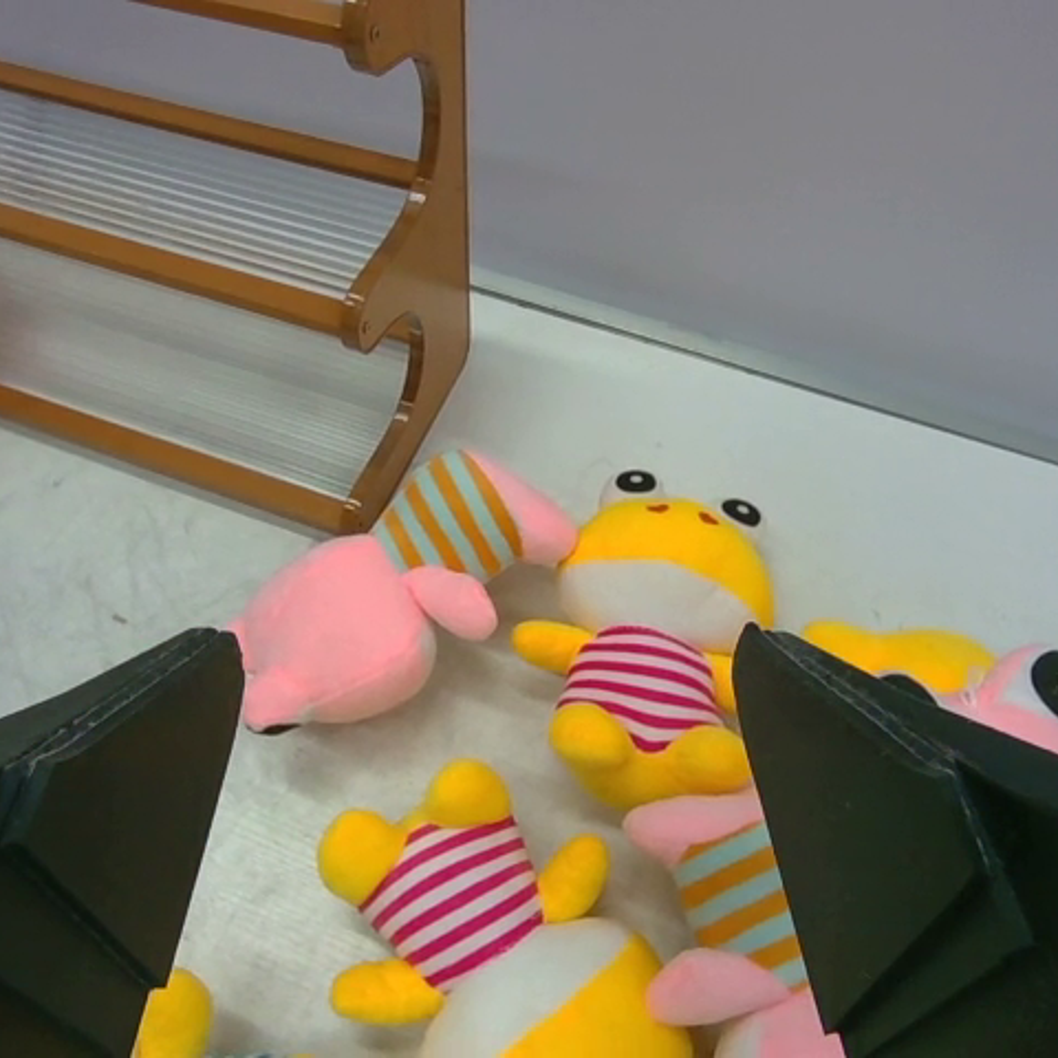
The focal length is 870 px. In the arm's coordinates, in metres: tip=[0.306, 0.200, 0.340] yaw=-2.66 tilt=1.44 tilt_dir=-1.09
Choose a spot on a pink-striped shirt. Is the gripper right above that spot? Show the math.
Pink-striped shirt: at (455, 904)
Going straight down, the gripper lands at: (495, 910)
Offset right in the picture ~ -0.017 m
Offset up in the picture ~ 0.001 m
Picture right, in the arm's axes = (cos(yaw), sin(yaw)) = (cos(-2.66), sin(-2.66)) = (-0.886, -0.463)
Picture up, in the arm's axes = (-sin(yaw), cos(yaw)) = (0.463, -0.886)
Move = offset right * picture right + offset up * picture up = -0.017 * (-0.886, -0.463) + 0.001 * (0.463, -0.886) = (0.016, 0.007) m
New position = tip + move = (0.306, 0.200) + (0.016, 0.007) = (0.322, 0.207) m
Distance to move = sqrt(0.016**2 + 0.007**2) = 0.017 m
Lined up (within 0.02 m)? 0.017 < 0.02, so yes
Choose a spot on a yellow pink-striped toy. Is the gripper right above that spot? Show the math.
Yellow pink-striped toy: at (503, 964)
Going straight down, the gripper lands at: (495, 910)
Offset right in the picture ~ 0.003 m
Offset up in the picture ~ -0.022 m
Picture right, in the arm's axes = (cos(yaw), sin(yaw)) = (cos(-2.66), sin(-2.66)) = (-0.886, -0.463)
Picture up, in the arm's axes = (-sin(yaw), cos(yaw)) = (0.463, -0.886)
Move = offset right * picture right + offset up * picture up = 0.003 * (-0.886, -0.463) + (-0.022) * (0.463, -0.886) = (-0.013, 0.018) m
New position = tip + move = (0.306, 0.200) + (-0.013, 0.018) = (0.293, 0.218) m
Distance to move = sqrt((-0.013)**2 + 0.018**2) = 0.022 m
Lined up (within 0.02 m)? 0.022 >= 0.02, so no
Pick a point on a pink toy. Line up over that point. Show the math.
Pink toy: at (338, 638)
Going straight down, the gripper lands at: (495, 910)
Offset right in the picture ~ -0.077 m
Offset up in the picture ~ 0.124 m
Picture right, in the arm's axes = (cos(yaw), sin(yaw)) = (cos(-2.66), sin(-2.66)) = (-0.886, -0.463)
Picture up, in the arm's axes = (-sin(yaw), cos(yaw)) = (0.463, -0.886)
Move = offset right * picture right + offset up * picture up = -0.077 * (-0.886, -0.463) + 0.124 * (0.463, -0.886) = (0.126, -0.074) m
New position = tip + move = (0.306, 0.200) + (0.126, -0.074) = (0.432, 0.126) m
Distance to move = sqrt(0.126**2 + (-0.074)**2) = 0.146 m
Lined up before moving (within 0.02 m)? 0.146 >= 0.02, so no
